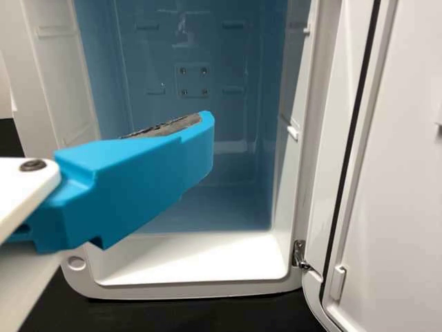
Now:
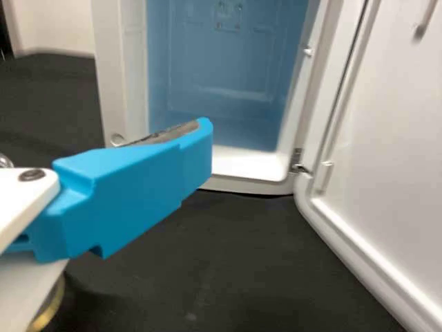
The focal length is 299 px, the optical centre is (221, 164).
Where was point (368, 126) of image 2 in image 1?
[388, 235]
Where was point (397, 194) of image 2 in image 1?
out of view
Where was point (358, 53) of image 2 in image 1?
[357, 144]
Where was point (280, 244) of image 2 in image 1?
out of view
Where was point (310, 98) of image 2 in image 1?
[304, 186]
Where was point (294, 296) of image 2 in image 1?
out of view
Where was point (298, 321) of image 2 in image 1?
out of view
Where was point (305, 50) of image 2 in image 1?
[288, 131]
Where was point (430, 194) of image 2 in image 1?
out of view
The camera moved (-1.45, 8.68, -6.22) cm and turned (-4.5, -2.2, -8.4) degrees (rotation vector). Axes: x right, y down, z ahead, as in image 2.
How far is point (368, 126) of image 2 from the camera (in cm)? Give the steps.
Same point in image 1: (388, 235)
Lens distortion: small
With the camera's turn undone = (388, 235) rotated by (4.5, 2.2, 8.4) degrees = (389, 236)
Parallax in y = 236 - 126 = 110 px
Pixels from centre = 236 - 164 = 72 px
Depth = (focal length * move down - pixels from centre * move ahead) / parallax = (299 * 8.68 - 72 * (-6.22)) / 110 = (2595.32 - (-447.84)) / 110 = 3043.16 / 110 = 27.7 cm
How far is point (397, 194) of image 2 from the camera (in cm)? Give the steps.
Same point in image 1: out of view, so can't triangulate
Estimated depth ~ 25.6 cm
